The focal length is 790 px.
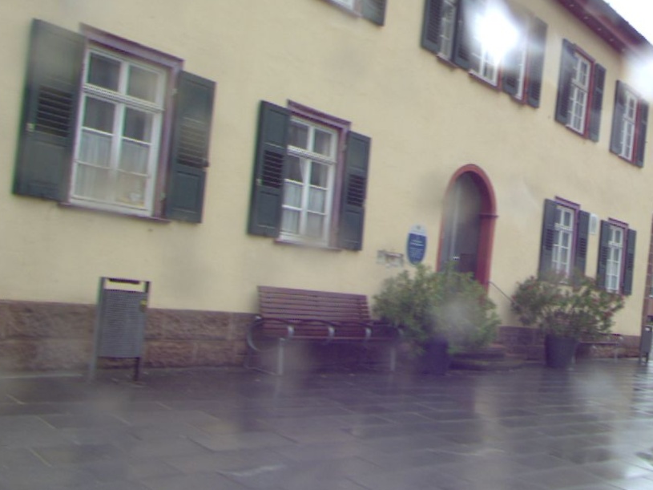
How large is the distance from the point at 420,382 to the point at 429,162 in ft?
11.5

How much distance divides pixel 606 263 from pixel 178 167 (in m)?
11.3

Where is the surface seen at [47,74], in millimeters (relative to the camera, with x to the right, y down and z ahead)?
(-2471, -1487, 7970)

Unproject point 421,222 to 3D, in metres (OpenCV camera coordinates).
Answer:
(1.47, -0.34, 12.17)

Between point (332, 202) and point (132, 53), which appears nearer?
point (132, 53)

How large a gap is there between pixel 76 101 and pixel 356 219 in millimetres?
4038

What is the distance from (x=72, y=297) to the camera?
27.1ft

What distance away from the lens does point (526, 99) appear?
1424 cm

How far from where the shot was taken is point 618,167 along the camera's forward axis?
684 inches

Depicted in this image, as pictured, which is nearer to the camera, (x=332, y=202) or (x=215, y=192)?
(x=215, y=192)

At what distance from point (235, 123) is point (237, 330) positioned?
230 centimetres

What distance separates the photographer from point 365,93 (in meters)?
11.2

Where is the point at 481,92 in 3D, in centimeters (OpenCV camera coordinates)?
(263, -249, 1322)

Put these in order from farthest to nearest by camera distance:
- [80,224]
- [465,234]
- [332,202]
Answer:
[465,234], [332,202], [80,224]

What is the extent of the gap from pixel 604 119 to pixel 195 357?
37.1ft

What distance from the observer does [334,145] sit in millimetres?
10913

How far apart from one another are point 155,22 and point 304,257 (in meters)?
3.22

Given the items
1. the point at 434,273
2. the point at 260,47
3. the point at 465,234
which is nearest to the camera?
the point at 260,47

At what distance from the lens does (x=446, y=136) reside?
12536 millimetres

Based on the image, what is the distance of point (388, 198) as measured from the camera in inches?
457

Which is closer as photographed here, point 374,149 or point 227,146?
point 227,146

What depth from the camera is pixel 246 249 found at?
9.75 m

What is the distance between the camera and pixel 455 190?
13.3 metres
